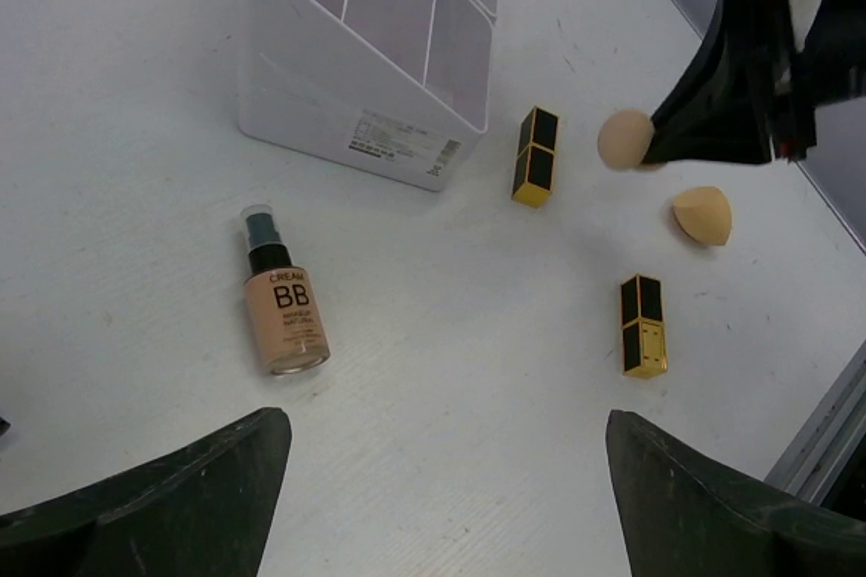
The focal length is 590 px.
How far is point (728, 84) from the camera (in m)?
0.296
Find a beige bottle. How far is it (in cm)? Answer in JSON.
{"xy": [286, 322], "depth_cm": 31.1}
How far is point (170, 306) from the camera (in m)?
0.323
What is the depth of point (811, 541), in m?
0.065
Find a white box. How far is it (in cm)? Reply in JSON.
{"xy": [368, 82], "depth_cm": 31.7}
